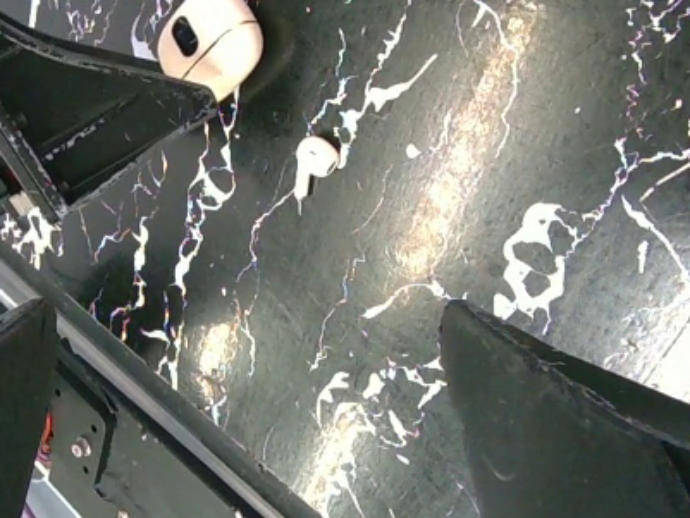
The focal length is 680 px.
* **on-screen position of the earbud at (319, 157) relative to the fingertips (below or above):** above
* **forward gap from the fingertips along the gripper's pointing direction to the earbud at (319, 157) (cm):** 13
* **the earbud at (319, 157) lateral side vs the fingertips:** right
